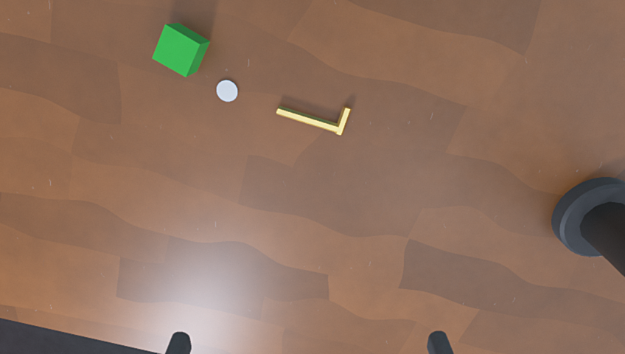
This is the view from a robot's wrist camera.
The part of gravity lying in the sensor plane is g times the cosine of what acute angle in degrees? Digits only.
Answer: 66
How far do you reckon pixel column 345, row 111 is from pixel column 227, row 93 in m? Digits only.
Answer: 0.12
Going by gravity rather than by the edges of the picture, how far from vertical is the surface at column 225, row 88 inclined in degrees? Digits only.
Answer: 90
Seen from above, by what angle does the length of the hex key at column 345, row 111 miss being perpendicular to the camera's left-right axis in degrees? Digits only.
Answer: 77
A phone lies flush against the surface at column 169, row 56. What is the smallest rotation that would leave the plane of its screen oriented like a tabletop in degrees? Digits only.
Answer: 0
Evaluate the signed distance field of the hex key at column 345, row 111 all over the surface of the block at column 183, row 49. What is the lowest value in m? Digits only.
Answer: 0.08
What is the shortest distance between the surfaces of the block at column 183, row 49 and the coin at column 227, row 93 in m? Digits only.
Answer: 0.02
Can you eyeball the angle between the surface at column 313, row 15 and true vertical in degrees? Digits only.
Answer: 90
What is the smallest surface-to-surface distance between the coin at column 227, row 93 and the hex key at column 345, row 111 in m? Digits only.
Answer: 0.04
